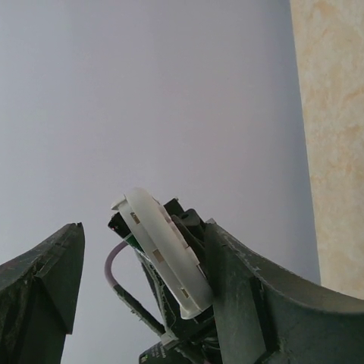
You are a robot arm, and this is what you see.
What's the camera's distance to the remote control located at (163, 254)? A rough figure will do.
About 5in.
